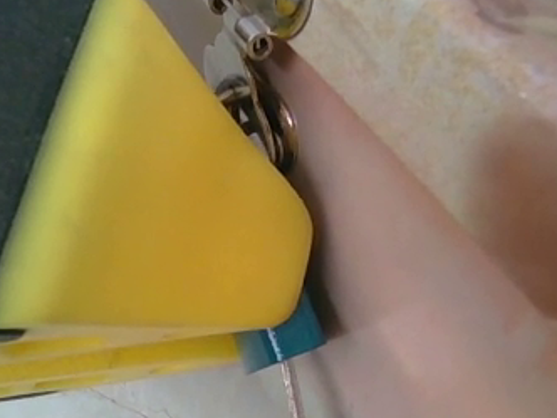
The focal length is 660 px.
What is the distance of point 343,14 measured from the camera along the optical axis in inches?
2.73

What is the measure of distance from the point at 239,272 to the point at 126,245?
0.019 meters

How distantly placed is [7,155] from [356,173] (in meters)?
0.038

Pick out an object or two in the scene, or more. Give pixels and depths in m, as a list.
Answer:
- blue padlock [286,336]: 0.091 m

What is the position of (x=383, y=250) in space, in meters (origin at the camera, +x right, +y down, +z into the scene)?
(0.012, 0.005, 0.078)

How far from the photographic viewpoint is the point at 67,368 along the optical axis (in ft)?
0.257

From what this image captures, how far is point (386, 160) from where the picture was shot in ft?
0.235

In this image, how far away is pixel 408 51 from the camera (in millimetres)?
62

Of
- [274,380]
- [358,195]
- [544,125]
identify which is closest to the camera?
[544,125]

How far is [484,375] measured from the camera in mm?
66

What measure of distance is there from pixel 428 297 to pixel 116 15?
43mm

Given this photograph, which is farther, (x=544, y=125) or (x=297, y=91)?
(x=297, y=91)

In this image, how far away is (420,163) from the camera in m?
0.064

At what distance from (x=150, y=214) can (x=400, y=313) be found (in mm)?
32

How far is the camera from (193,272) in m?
0.071

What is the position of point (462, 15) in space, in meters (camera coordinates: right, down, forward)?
(0.016, -0.017, 0.057)

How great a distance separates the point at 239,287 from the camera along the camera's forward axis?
3.05 inches

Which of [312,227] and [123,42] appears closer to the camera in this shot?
[123,42]
